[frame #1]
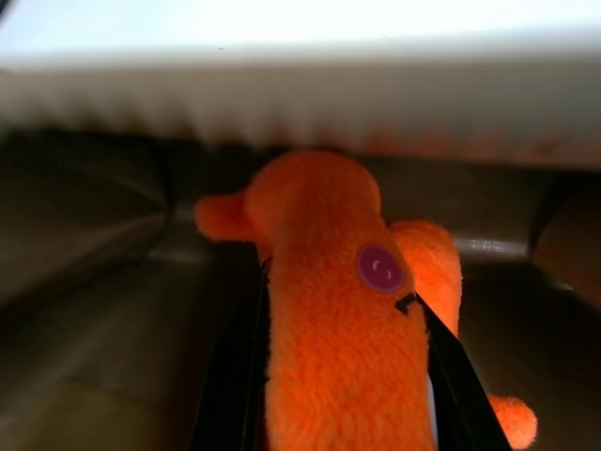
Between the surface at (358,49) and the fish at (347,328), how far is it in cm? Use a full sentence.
Measured in 3D, the distance from the fish at (347,328) to the surface at (358,49) is 6.7 cm.
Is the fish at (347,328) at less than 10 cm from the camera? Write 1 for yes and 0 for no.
1
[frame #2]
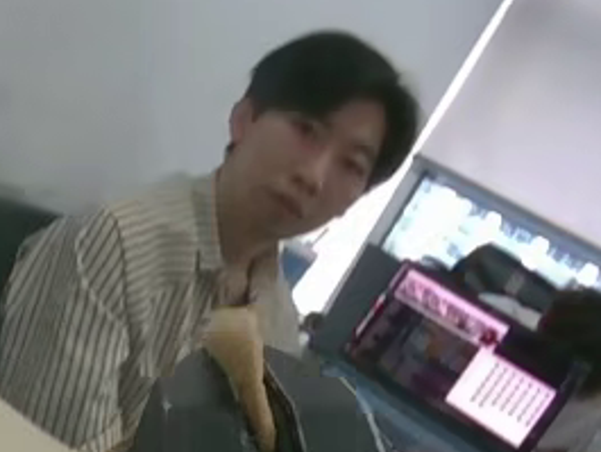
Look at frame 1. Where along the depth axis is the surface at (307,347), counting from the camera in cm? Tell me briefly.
The camera depth at the surface at (307,347) is 6.6 cm.
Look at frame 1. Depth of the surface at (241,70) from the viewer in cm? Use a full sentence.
The surface at (241,70) has a depth from the camera of 9.7 cm.
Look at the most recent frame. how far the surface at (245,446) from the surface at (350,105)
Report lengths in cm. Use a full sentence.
The 3D distance between the surface at (245,446) and the surface at (350,105) comes to 97.4 cm.
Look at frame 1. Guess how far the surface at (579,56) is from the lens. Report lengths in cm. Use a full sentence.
The camera is separated from the surface at (579,56) by 9.9 cm.
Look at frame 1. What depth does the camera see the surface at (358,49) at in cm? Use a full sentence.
The camera is separated from the surface at (358,49) by 9.2 cm.
